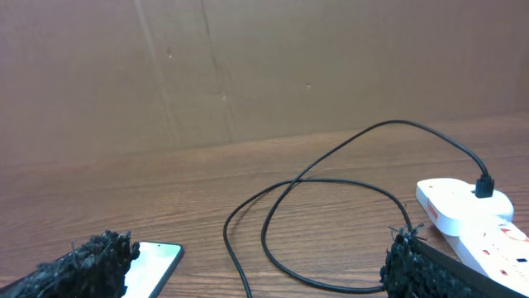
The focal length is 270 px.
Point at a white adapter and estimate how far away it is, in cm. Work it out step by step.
Location: (489, 243)
Edges: (455, 252), (514, 209)
Size in the image = √((514 - 455)² + (252 - 209)²) = 73 px
Real size ≈ 6.9 cm
Distance = focal length × real size / size in the image = 270 × 6.9 / 73 = 25.5 cm
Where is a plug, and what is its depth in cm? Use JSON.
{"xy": [483, 191], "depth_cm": 26.9}
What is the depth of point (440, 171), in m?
0.417
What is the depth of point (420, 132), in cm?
54.1
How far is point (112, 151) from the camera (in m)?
0.718
